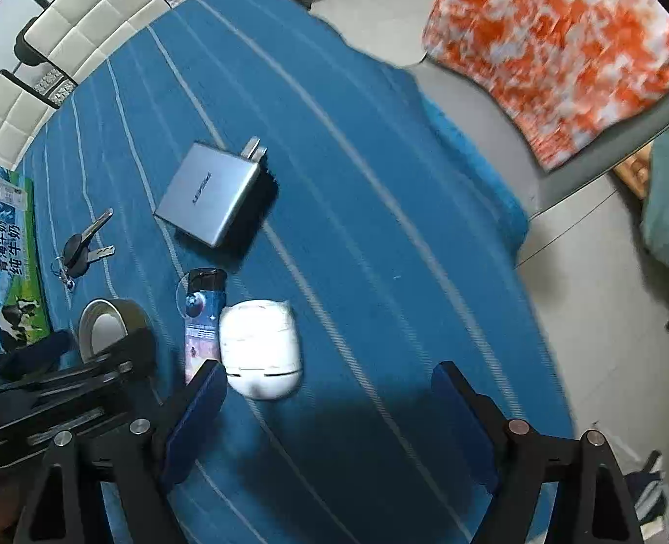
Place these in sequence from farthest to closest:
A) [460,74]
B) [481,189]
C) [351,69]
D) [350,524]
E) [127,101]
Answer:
[460,74]
[481,189]
[127,101]
[351,69]
[350,524]

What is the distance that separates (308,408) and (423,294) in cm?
9.4

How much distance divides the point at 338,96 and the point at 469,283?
0.494ft

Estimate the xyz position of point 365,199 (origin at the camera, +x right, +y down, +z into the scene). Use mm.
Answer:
(19, -43, 174)

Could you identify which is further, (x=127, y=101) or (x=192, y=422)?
(x=127, y=101)

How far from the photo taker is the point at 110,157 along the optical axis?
20.7cm

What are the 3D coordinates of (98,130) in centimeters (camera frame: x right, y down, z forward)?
(-24.4, -15.2, 21.5)

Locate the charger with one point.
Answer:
[214, 196]

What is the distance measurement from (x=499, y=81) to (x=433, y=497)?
0.624 meters

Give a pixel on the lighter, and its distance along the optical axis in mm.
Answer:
[204,323], 168 mm

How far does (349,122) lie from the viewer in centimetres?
18.1

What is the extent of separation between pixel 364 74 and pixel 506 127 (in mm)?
438

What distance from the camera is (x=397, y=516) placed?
147 millimetres

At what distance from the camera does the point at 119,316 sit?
159 mm

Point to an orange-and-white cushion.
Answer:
(560,50)

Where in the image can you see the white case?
(263, 347)

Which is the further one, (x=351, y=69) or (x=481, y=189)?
(x=481, y=189)

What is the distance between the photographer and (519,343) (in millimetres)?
153

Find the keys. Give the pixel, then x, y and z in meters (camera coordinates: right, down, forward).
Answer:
(82, 250), at (-0.224, -0.022, 0.198)

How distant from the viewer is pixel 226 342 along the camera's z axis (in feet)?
0.517

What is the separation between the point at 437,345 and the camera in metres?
0.160

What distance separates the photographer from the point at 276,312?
0.516ft
